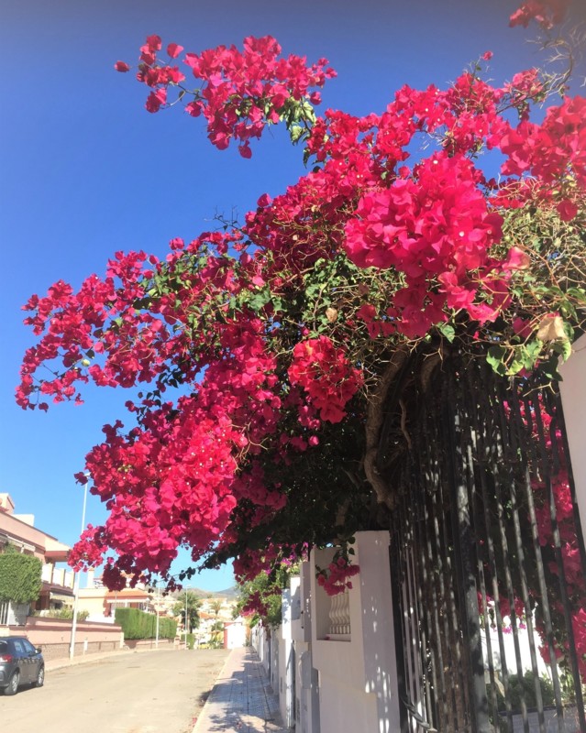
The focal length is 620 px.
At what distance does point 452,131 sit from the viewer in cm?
335

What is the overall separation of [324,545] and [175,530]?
2938 mm

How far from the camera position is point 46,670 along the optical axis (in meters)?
28.0

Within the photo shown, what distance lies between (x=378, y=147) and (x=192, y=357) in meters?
2.03

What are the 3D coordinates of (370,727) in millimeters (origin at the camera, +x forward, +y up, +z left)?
(4094, -2371, -512)

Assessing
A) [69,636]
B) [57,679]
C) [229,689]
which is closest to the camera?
[229,689]

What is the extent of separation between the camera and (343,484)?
541cm

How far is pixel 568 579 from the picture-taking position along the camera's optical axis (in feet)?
11.3

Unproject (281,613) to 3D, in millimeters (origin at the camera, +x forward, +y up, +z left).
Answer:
(15117, -5995, 289)

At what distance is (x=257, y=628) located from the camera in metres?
33.2

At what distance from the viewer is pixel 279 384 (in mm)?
3873

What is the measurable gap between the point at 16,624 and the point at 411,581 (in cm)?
3006

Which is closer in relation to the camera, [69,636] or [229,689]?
[229,689]

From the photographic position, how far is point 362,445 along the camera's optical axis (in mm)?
4820

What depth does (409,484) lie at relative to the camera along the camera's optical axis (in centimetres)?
381

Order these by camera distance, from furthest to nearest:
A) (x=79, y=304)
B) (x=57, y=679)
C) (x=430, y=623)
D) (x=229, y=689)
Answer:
(x=57, y=679), (x=229, y=689), (x=79, y=304), (x=430, y=623)

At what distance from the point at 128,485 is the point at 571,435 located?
2523 millimetres

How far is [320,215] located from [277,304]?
0.52 m

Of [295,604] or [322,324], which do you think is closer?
[322,324]

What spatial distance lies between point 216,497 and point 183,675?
84.4 ft

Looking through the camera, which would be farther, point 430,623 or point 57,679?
point 57,679

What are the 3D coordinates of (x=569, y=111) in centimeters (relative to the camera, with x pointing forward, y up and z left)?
(197, 81, -87)

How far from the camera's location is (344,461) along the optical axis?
16.3 ft
